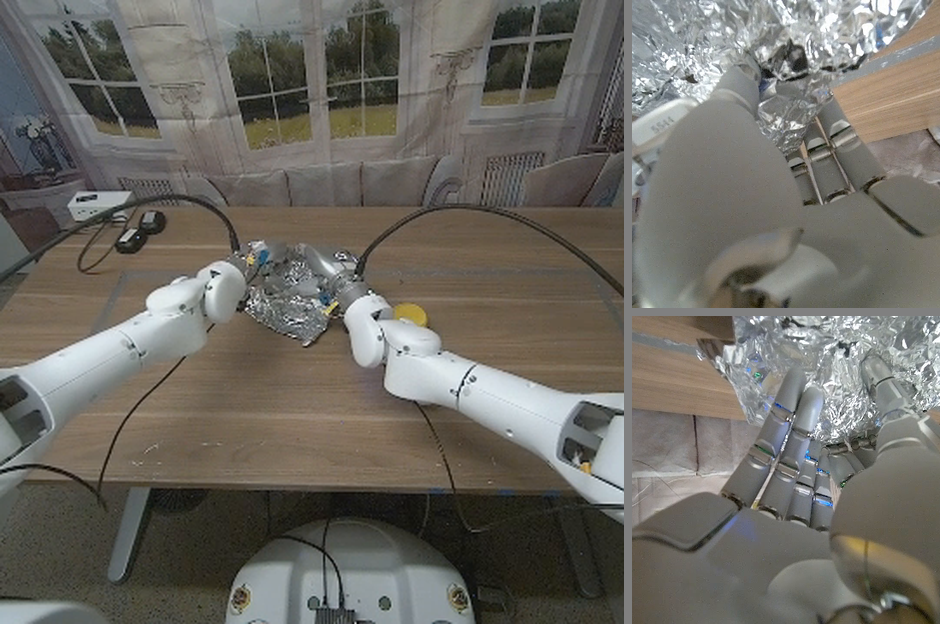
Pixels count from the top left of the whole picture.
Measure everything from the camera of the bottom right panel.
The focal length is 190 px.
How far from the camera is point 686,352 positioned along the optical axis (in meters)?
0.195

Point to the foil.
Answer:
(857,350)

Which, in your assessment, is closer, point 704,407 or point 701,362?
point 701,362

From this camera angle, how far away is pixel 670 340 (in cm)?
17.9

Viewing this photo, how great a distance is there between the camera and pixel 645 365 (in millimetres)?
230

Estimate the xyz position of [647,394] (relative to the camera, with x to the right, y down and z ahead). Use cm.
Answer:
(-20.5, -10.5, 32.1)

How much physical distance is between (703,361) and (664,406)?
220mm

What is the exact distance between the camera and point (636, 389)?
0.301 meters

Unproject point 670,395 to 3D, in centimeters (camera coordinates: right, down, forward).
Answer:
(-17.2, -10.5, 31.8)

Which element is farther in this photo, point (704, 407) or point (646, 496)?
point (646, 496)

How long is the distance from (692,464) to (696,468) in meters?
0.012

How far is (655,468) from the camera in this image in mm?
427

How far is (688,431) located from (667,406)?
7.0cm

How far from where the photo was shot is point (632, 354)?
20.8 cm

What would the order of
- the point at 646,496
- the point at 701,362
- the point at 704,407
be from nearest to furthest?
the point at 701,362 → the point at 704,407 → the point at 646,496

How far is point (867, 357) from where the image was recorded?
4.57 inches

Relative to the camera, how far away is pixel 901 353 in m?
0.112
